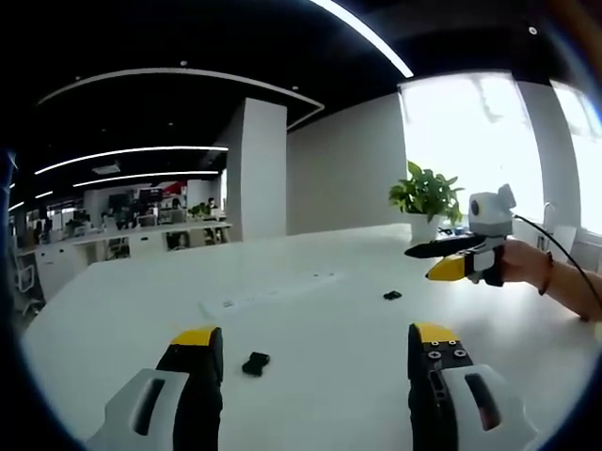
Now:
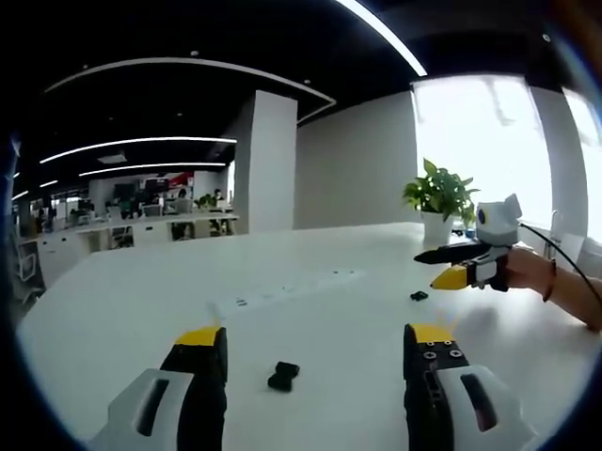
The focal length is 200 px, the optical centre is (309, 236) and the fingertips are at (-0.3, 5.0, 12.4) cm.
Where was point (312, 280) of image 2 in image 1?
[302, 282]
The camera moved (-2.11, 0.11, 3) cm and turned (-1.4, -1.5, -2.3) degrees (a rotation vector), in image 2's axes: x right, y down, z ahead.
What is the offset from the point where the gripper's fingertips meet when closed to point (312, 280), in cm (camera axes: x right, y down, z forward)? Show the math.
Same point in image 1: (302, 282)
Lens distortion: too large to triangulate
Depth ≈ 35.9 cm
Right of the camera ≈ 0.5 cm
Down from the camera ≈ 8.1 cm
Offset = (right, down, depth) - fingertips = (0.5, 8.1, 35.9) - (-0.3, 5.0, 12.4) = (0.8, 3.1, 23.5) cm
Would the fingertips close on that exact spot? no
